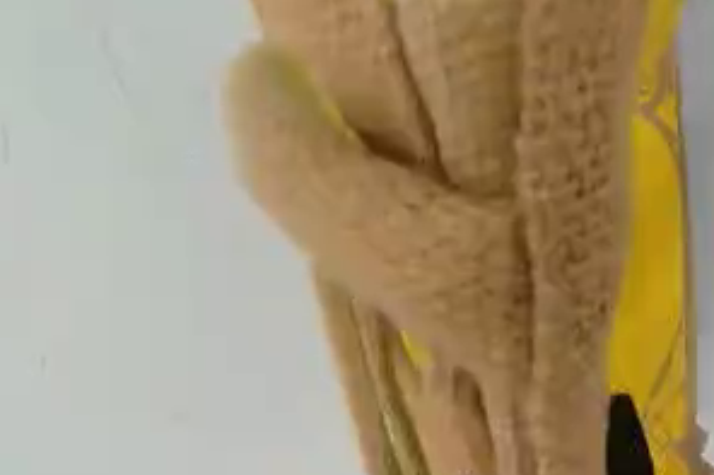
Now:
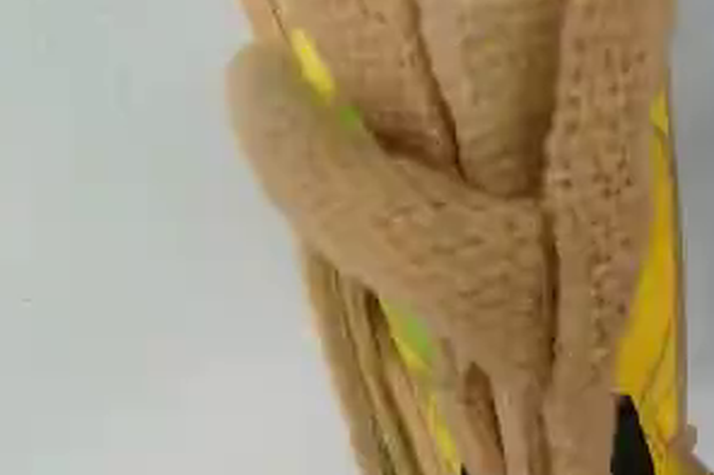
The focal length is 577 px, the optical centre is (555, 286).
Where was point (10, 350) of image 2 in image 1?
[180, 472]
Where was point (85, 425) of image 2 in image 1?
out of view
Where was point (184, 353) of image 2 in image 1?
[349, 447]
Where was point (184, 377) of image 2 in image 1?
[353, 471]
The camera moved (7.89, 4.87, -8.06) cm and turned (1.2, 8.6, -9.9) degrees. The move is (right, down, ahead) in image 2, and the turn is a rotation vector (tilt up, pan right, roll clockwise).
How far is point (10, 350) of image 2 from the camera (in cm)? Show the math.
Match in image 1: (180, 472)
Lens distortion: too large to triangulate
Depth ≈ 52.4 cm
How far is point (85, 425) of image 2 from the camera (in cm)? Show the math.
Match in image 1: out of view, so can't triangulate
Depth ≈ 56.7 cm
